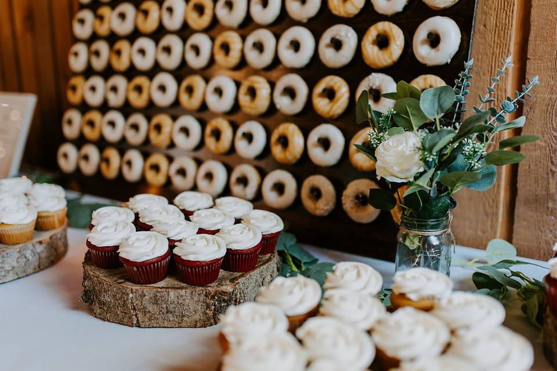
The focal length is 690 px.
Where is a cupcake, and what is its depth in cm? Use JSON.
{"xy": [293, 298], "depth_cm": 82.0}
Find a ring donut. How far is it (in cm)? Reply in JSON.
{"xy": [382, 44], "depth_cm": 114.9}
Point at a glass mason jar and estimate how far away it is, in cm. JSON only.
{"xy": [425, 244], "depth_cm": 98.6}
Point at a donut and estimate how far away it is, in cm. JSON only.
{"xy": [436, 40], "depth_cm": 109.9}
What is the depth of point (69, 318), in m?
1.000
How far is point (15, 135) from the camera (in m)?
1.445
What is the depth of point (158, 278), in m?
0.968
